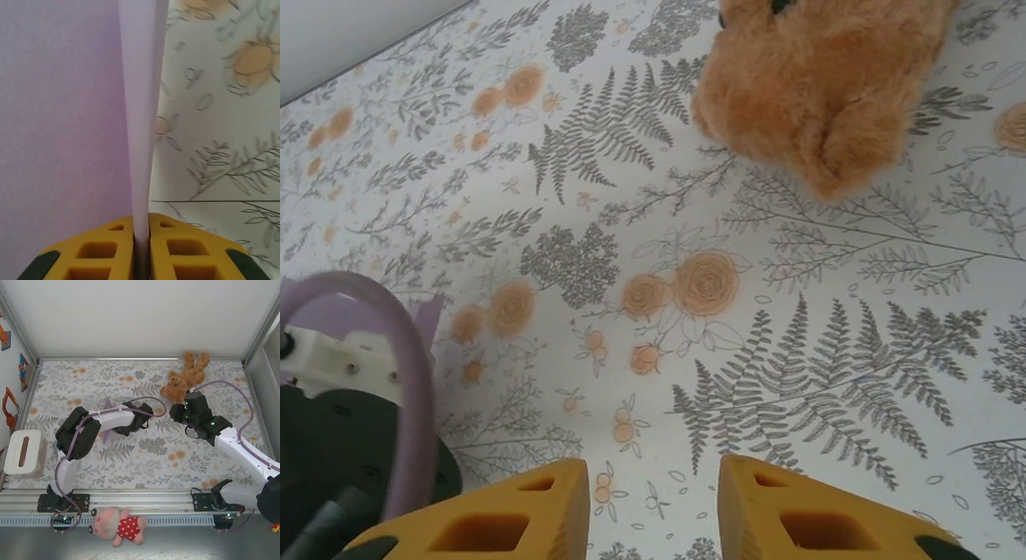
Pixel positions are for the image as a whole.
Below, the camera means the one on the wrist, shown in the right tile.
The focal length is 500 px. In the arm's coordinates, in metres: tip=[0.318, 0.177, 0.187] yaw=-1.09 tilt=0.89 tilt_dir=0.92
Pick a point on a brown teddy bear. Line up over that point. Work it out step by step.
Brown teddy bear: at (821, 76)
Where the gripper would land: (820, 473)
Offset right in the picture: about 0.032 m
Offset up in the picture: about 0.158 m
Picture right, in the arm's axes = (cos(yaw), sin(yaw)) = (cos(-1.09), sin(-1.09)) = (0.462, -0.887)
Picture up, in the arm's axes = (-sin(yaw), cos(yaw)) = (0.887, 0.462)
Move = offset right * picture right + offset up * picture up = 0.032 * (0.462, -0.887) + 0.158 * (0.887, 0.462) = (0.155, 0.045) m
Target = tip + move = (0.318, 0.177) + (0.155, 0.045) = (0.473, 0.222) m
Length of the move = sqrt(0.155^2 + 0.045^2) = 0.161 m
Lined up to begin with (within 0.02 m)? 0.161 >= 0.02, so no
